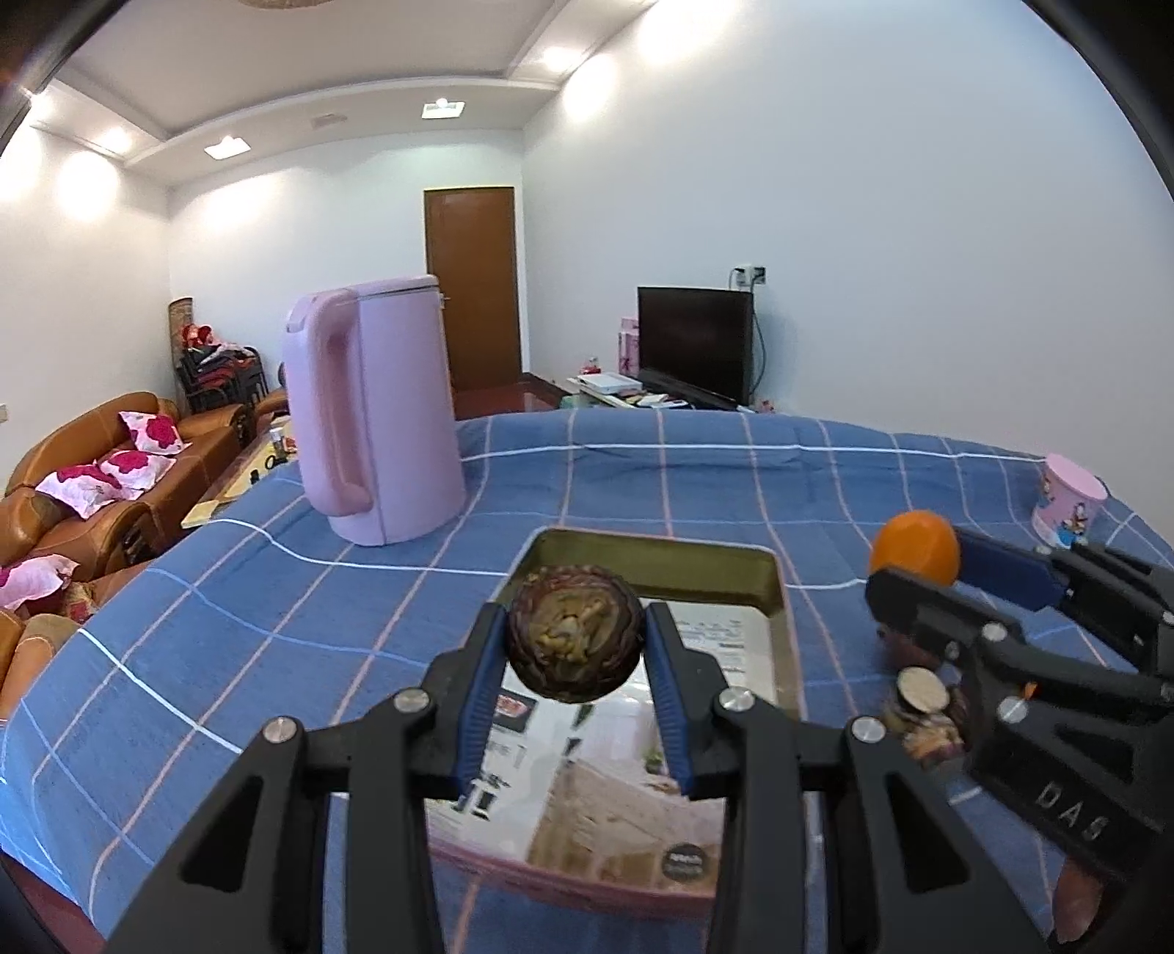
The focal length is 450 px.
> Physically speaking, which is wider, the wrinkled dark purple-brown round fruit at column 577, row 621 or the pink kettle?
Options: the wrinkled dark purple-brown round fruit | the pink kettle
the pink kettle
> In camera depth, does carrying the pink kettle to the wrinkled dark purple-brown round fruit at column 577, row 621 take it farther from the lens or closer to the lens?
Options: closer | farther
closer
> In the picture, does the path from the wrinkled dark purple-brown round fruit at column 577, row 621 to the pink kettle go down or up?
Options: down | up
up
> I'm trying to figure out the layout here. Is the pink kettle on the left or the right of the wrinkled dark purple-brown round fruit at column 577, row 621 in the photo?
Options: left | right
left
